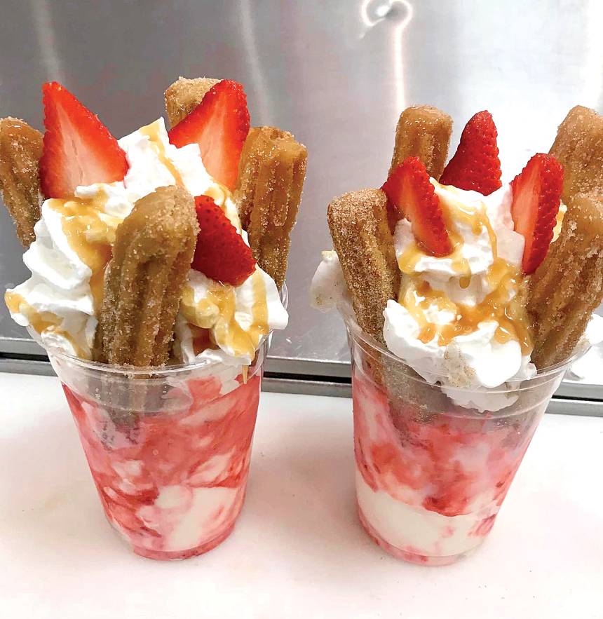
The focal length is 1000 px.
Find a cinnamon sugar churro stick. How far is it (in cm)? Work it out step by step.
Position in the image: (146, 279)
Endpoints: (124, 364), (172, 186)
Size in the image = √((172 − 124)² + (364 − 186)²) = 184 px
Real size ≈ 7.3 cm
Distance = focal length × real size ÷ size in the image = 1000 × 7.3 ÷ 184 = 39.7 cm
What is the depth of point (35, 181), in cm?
43.8
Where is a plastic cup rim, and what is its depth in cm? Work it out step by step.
Position in the image: (156, 369)
Endpoints: (48, 355), (271, 331)
Size in the image = √((271 − 48)² + (355 − 331)²) = 224 px
Real size ≈ 9.3 cm
Distance = focal length × real size ÷ size in the image = 1000 × 9.3 ÷ 224 = 41.5 cm
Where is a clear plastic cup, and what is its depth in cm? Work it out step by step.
Position in the image: (167, 446)
Endpoints: (136, 368), (205, 551)
Size in the image = √((205 − 136)² + (551 − 368)²) = 196 px
Real size ≈ 8.9 cm
Distance = focal length × real size ÷ size in the image = 1000 × 8.9 ÷ 196 = 45.4 cm
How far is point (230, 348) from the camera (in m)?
0.42
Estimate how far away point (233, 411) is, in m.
0.46
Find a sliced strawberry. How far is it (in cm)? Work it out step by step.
Position in the image: (536, 206)
Endpoints: (528, 273), (540, 153)
Size in the image = √((540 − 528)² + (273 − 153)²) = 121 px
Real size ≈ 5.1 cm
Distance = focal length × real size ÷ size in the image = 1000 × 5.1 ÷ 121 = 42.1 cm
